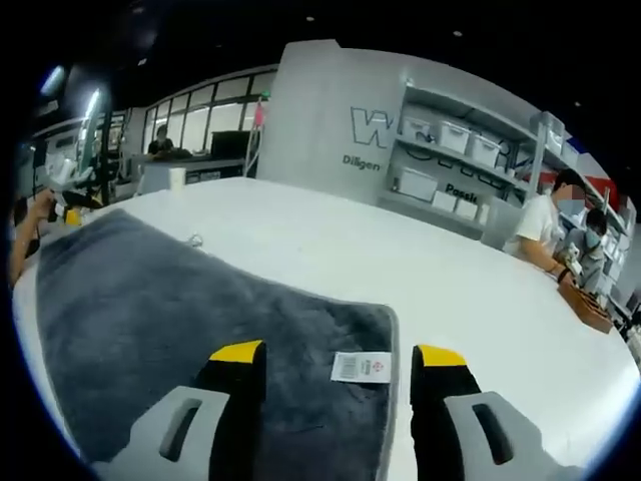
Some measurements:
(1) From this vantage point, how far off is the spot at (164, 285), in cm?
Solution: Approximately 20.7 centimetres
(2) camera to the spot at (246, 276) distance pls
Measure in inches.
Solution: Approximately 10.6 inches
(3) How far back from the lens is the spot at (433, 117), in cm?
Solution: Approximately 190.1 centimetres
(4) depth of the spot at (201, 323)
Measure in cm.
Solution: Approximately 17.9 centimetres
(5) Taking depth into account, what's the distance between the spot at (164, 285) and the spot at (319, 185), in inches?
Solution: Approximately 100.9 inches
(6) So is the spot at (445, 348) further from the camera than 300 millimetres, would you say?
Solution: No
